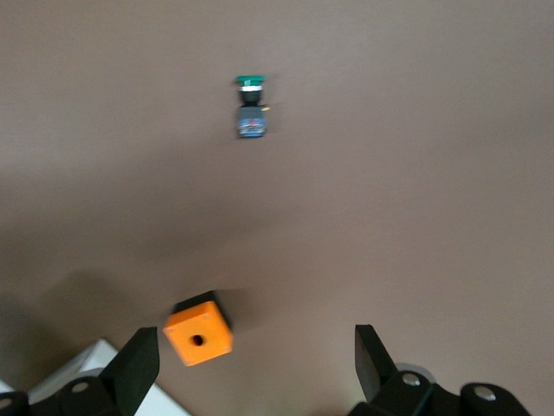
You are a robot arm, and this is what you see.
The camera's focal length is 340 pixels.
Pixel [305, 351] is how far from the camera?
Around 23.7 inches.

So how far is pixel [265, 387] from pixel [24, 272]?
Around 18.0 inches.

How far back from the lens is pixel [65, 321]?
Around 22.0 inches.

